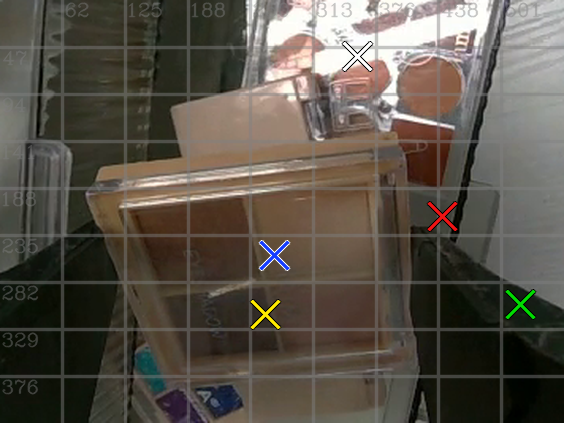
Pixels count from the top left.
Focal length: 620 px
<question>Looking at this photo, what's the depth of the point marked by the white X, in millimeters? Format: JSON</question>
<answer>{"answer_mm": 188}</answer>
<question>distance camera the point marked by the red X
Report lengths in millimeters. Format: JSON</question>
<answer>{"answer_mm": 194}</answer>
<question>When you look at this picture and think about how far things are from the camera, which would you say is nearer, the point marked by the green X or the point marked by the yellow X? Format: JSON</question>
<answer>{"answer": "point marked by the green X"}</answer>
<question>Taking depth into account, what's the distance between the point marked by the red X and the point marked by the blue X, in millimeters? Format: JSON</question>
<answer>{"answer_mm": 76}</answer>
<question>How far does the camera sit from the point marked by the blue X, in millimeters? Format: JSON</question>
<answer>{"answer_mm": 139}</answer>
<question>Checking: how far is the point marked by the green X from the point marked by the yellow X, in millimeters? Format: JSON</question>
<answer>{"answer_mm": 69}</answer>
